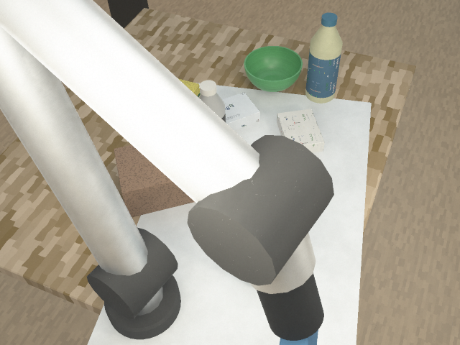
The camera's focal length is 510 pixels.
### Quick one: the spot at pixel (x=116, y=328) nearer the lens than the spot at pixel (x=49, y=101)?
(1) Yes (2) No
2

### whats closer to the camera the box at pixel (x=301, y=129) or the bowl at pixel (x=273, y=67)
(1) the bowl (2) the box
2

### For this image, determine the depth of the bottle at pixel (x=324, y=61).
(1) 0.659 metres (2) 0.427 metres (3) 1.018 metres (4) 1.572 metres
3

